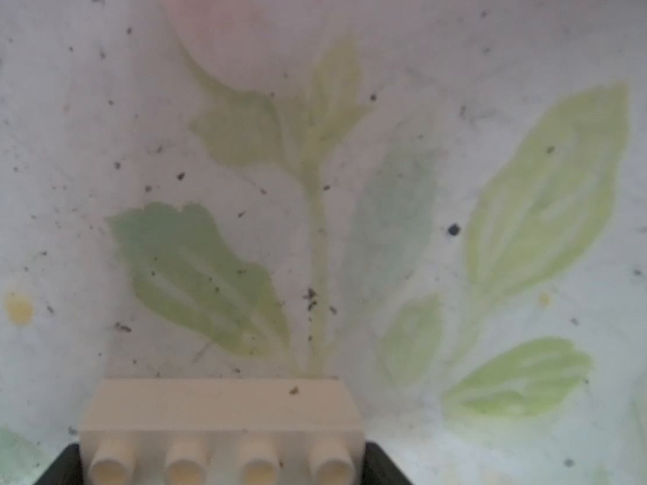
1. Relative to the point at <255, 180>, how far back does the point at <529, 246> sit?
2.2 cm
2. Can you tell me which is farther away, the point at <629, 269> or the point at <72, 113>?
The point at <629, 269>
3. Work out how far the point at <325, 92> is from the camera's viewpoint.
9.0 cm
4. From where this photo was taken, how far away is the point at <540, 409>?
12.7 cm
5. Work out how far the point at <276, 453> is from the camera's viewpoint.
8.6 cm
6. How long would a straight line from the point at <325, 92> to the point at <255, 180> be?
2.4 cm
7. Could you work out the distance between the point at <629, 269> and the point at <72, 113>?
14.0 cm
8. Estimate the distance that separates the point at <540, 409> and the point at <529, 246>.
4.5 cm
